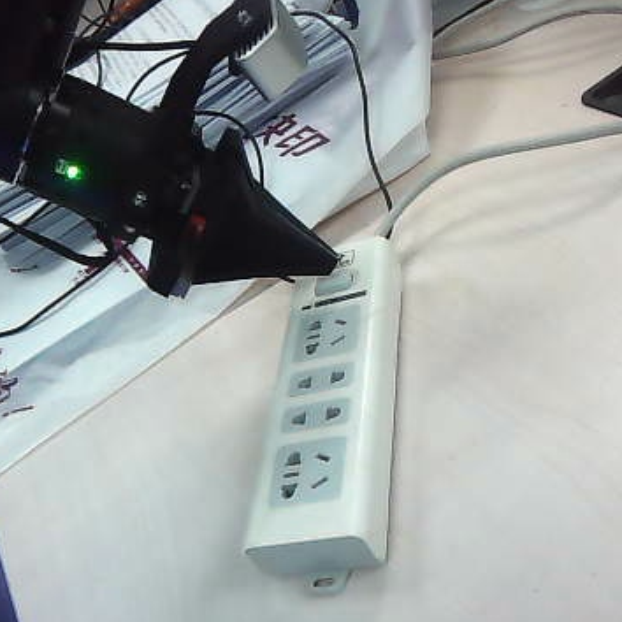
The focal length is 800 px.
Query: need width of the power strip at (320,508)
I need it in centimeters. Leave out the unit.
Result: 5.8
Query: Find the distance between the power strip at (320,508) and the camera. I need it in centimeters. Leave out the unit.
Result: 33.7
